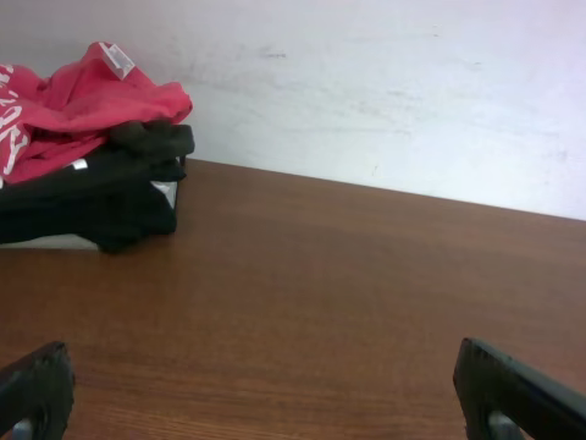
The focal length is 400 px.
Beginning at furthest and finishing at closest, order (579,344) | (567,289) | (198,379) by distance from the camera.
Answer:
(567,289), (579,344), (198,379)

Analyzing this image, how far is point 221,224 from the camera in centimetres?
46.5

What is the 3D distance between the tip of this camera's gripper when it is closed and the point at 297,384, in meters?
0.216

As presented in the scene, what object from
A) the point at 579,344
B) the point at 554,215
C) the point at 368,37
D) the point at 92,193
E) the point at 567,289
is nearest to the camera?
the point at 92,193

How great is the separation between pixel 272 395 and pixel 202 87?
442 millimetres

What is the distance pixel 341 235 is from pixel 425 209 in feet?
0.572

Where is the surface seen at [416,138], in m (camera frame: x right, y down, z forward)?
(0.183, -0.120, 0.600)

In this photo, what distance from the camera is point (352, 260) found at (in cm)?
44.6

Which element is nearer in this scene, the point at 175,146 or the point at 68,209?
the point at 68,209

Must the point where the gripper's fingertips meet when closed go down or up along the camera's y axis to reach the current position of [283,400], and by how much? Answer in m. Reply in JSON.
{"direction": "down", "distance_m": 0.093}

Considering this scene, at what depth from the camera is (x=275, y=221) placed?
1.616ft

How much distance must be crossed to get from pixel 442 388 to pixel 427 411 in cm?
3.0

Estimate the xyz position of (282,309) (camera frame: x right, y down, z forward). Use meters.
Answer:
(-0.010, 0.081, 0.358)

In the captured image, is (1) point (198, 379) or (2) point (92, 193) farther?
(2) point (92, 193)

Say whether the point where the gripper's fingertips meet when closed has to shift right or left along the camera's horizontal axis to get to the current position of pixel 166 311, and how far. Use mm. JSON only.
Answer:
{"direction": "left", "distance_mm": 100}

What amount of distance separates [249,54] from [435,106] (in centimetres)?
27.3

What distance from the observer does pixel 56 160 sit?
0.346 meters

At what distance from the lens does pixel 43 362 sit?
0.261 feet

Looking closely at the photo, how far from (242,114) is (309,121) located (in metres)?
0.100

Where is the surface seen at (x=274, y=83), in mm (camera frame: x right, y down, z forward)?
(-28, -194, 564)

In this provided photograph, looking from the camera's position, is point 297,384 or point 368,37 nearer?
point 297,384

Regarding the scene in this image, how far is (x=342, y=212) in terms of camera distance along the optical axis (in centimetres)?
54.7

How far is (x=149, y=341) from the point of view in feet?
0.980

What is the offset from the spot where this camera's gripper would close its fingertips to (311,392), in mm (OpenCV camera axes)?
(21, 92, 194)

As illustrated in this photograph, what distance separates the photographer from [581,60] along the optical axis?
0.545 metres

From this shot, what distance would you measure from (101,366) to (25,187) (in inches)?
6.73

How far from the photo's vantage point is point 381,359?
12.93 inches
